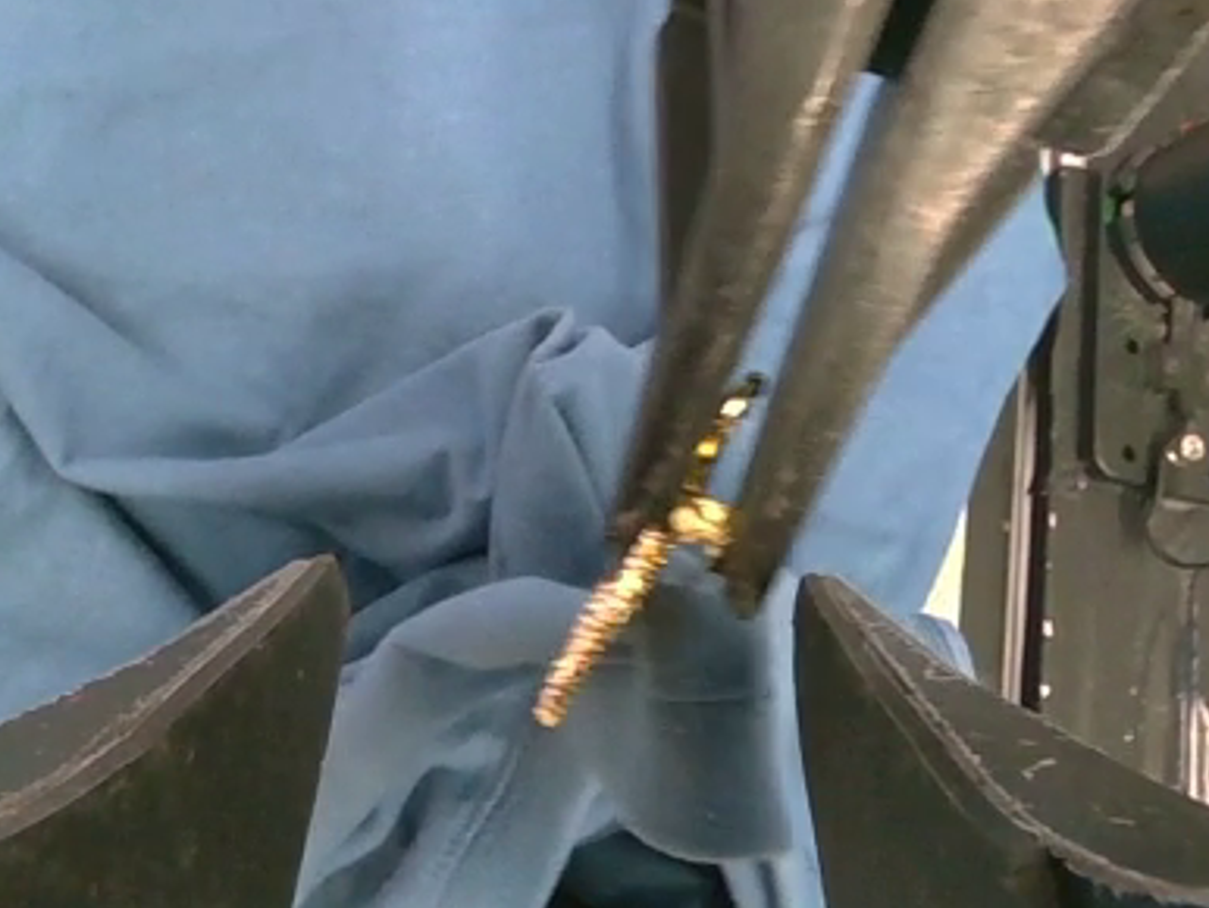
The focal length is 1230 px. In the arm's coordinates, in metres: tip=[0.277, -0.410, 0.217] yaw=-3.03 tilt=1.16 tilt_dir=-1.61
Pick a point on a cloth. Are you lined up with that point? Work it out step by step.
Cloth: pixel (133, 223)
Going straight down, the gripper lands at: (563, 598)
Error right in the image ≈ -0.068 m
Error up in the image ≈ 0.122 m
Image right, in the arm's axes = (cos(yaw), sin(yaw)) = (cos(-3.03), sin(-3.03)) = (-0.994, -0.111)
Image up, in the arm's axes = (-sin(yaw), cos(yaw)) = (0.111, -0.994)
Move = error right × image right + error up × image up = -0.068 × (-0.994, -0.111) + 0.122 × (0.111, -0.994) = (0.081, -0.114) m
New position = tip + move = (0.277, -0.410) + (0.081, -0.114) = (0.358, -0.524) m
Length of the move = √(0.081² + (-0.114)²) = 0.140 m
Lined up (within 0.02 m)? 0.140 ≥ 0.02, so no
